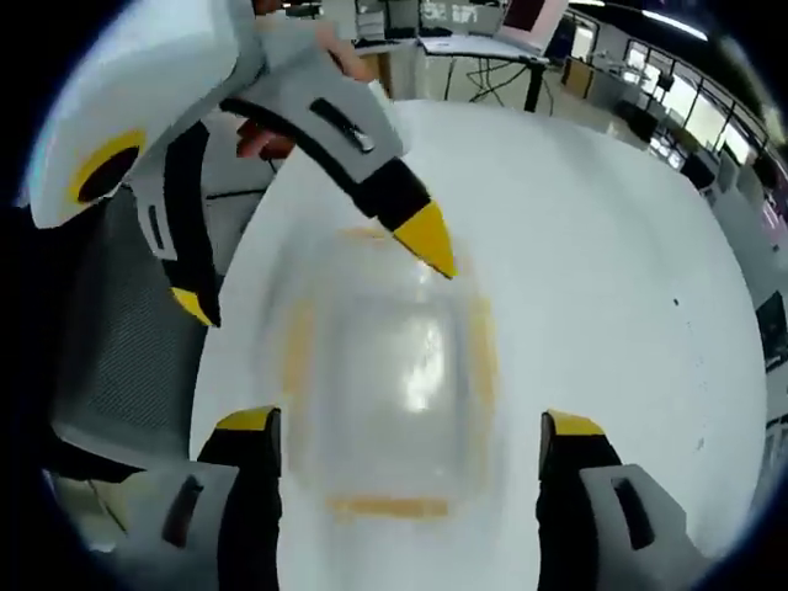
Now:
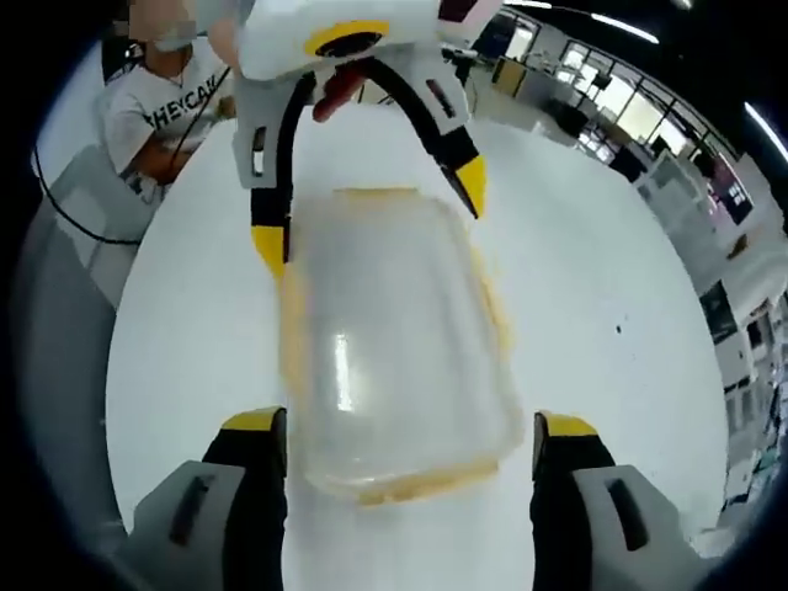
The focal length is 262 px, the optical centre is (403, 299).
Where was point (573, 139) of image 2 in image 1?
[644, 143]
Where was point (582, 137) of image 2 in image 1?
[654, 141]
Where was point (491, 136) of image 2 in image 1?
[569, 134]
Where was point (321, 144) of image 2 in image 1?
[430, 131]
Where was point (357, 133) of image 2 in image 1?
[458, 125]
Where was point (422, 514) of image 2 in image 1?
[518, 419]
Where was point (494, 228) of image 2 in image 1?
[575, 206]
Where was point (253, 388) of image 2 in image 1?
[388, 299]
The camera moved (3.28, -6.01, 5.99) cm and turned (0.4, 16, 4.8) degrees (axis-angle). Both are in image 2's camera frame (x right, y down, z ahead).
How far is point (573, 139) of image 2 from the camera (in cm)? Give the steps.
Match in image 1: (644, 143)
Lens distortion: too large to triangulate
Depth by eye ≈ 298.6 cm
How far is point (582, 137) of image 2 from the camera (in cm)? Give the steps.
Match in image 1: (654, 141)
Lens distortion: too large to triangulate
Depth by eye ≈ 308.2 cm
